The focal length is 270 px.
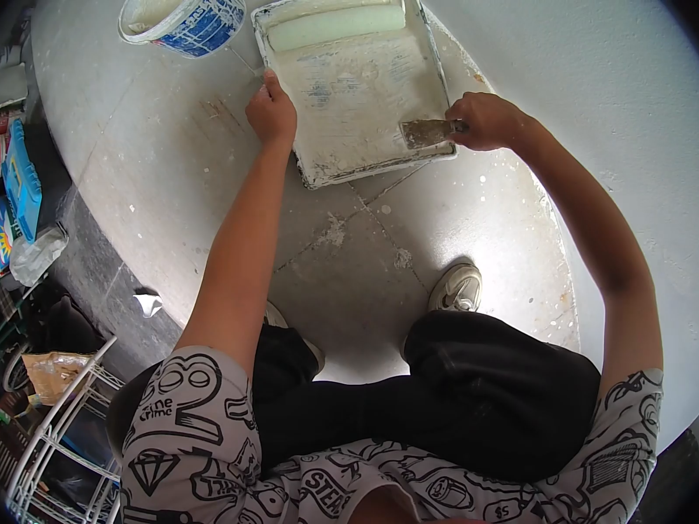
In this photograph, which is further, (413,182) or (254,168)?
(413,182)

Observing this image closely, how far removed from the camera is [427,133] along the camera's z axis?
40.1 centimetres

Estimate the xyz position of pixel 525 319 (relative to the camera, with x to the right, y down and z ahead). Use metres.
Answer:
(0.487, 0.158, 0.615)

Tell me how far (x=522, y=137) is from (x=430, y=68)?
23.6 cm

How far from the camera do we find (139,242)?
54.3 centimetres

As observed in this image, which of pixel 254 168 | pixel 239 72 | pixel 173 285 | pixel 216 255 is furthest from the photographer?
pixel 173 285

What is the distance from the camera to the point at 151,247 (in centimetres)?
54.8

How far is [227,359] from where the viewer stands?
201 millimetres

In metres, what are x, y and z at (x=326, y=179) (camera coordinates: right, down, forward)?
(-0.040, -0.146, 0.457)

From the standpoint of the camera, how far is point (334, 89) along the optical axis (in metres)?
0.394

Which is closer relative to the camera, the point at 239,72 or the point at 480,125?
the point at 480,125

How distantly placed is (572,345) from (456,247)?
682mm

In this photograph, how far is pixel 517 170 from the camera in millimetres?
462

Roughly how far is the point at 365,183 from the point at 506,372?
1.285 ft

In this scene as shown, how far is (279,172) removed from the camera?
0.349m

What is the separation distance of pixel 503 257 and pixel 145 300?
3.153 feet

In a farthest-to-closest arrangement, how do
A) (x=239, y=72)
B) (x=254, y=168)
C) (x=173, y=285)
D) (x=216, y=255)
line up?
(x=173, y=285)
(x=239, y=72)
(x=254, y=168)
(x=216, y=255)

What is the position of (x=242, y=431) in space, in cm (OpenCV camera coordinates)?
(-8.7, 14.0, 17.6)

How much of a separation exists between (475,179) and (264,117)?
401 mm

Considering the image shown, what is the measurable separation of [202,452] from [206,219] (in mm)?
496

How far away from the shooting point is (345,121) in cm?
41.7

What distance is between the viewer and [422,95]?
393 millimetres
